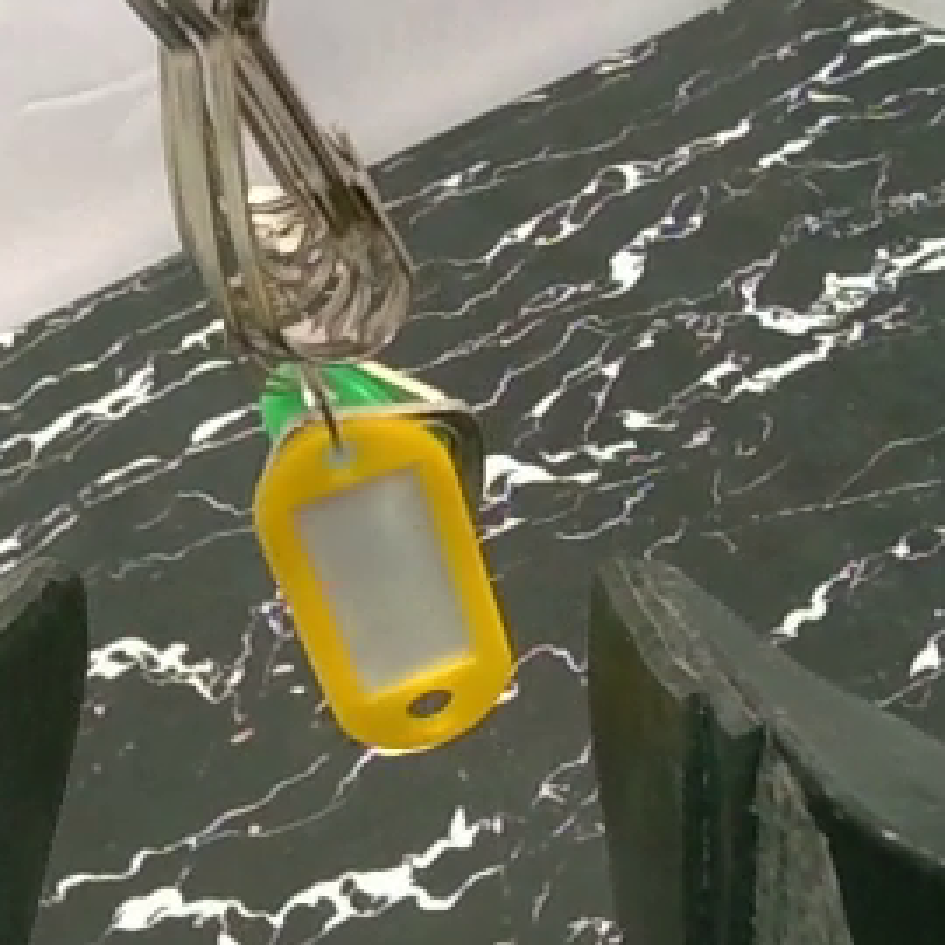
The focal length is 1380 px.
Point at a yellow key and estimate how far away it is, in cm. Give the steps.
Location: (372, 544)
Opposite edges: (291, 609), (480, 546)
Span in pixels = √((480 - 291)² + (609 - 546)²) = 199 px
Real span ≈ 2.1 cm
Distance = focal length · real span / span in pixels = 1380 · 2.1 / 199 = 14.6 cm
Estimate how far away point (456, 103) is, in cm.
74.2
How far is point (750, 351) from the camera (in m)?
0.534
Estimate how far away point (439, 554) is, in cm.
14.4
